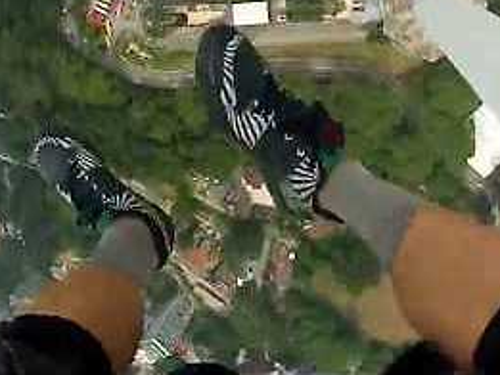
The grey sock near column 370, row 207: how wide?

About 0.08 meters, judging by the image.

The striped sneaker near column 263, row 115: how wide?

About 0.09 meters, judging by the image.

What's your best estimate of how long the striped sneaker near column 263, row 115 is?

0.26 meters, roughly.

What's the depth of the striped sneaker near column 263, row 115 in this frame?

2.33 meters from the camera.

